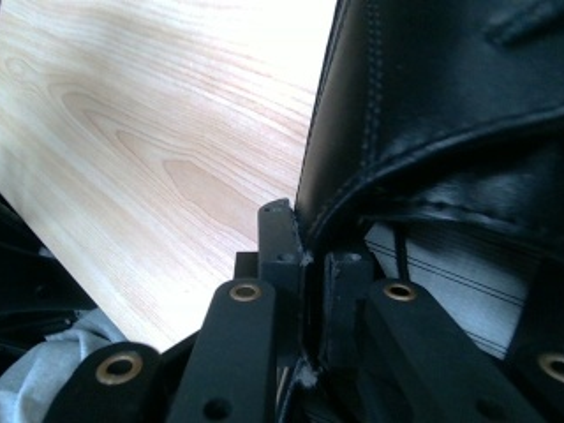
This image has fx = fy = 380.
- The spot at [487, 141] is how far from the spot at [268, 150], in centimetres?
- About 14.9 centimetres.
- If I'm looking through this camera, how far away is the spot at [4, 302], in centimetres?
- The spot at [4, 302] sits about 40.9 centimetres away.
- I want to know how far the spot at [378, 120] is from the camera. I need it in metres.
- 0.080 metres from the camera.
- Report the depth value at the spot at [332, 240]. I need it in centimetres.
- It's 8.8 centimetres away.
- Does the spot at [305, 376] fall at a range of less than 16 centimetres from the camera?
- Yes.
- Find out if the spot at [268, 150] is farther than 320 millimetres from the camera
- No.
